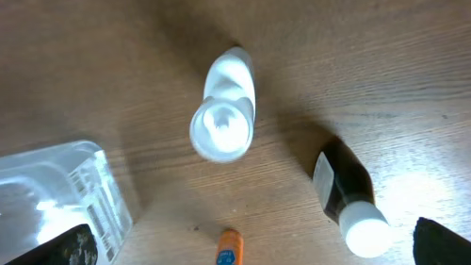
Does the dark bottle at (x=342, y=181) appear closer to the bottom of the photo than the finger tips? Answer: No.
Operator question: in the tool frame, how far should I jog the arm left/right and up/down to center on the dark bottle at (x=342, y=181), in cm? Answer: Go 7.5 centimeters right and 6.1 centimeters down.
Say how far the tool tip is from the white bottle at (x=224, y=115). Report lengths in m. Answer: Estimated at 0.065 meters.
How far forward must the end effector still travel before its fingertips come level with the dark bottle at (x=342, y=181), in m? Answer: Close to 0.123 meters.
